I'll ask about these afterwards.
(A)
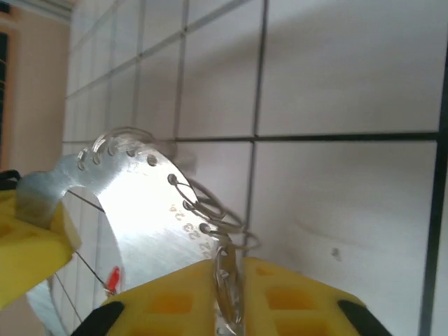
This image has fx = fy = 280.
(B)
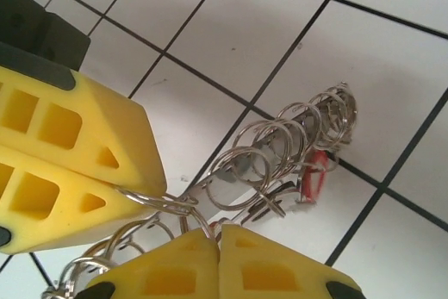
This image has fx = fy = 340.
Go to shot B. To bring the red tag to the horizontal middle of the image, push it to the left.
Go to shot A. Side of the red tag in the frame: left.
